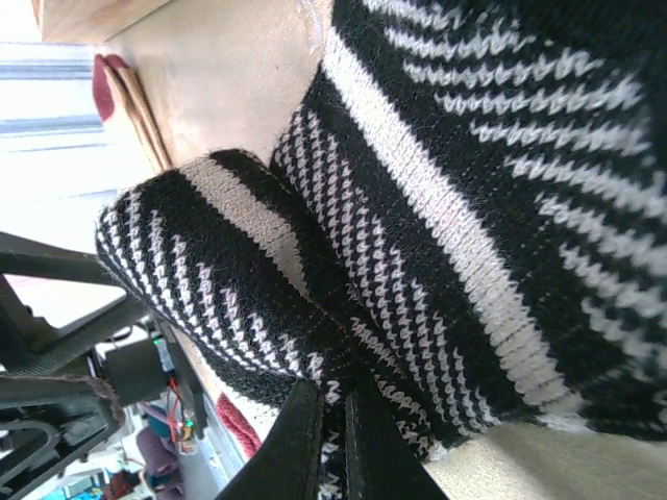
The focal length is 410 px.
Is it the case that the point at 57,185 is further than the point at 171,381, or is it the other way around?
the point at 57,185

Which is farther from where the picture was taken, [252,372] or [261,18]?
[261,18]

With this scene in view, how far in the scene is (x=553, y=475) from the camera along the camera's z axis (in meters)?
0.07

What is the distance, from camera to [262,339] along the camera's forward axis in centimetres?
8.0

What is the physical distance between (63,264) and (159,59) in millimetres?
138

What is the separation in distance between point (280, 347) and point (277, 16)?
0.09 m

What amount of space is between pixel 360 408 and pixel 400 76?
0.06 meters

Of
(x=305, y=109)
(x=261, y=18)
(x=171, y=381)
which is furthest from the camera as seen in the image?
(x=171, y=381)

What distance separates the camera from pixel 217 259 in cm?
8.1

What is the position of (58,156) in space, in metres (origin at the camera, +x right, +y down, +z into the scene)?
(-0.383, -0.128, 0.572)

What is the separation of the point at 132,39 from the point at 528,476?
1.065 feet

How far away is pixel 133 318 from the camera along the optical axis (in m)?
0.15

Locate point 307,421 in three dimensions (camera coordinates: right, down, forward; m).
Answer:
(-0.004, 0.028, 0.066)

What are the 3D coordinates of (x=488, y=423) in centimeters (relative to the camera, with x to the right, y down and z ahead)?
(2.8, 3.1, 7.2)

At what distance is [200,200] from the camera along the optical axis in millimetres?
87

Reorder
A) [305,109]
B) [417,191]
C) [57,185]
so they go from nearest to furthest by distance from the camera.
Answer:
[417,191], [305,109], [57,185]

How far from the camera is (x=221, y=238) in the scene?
83mm

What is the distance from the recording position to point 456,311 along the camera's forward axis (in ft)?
0.23

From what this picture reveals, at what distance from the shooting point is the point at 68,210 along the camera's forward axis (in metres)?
0.60

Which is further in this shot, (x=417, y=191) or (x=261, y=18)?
(x=261, y=18)

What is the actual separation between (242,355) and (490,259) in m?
0.05

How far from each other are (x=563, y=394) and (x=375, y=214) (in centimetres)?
4.4

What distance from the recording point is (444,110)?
6.5 cm
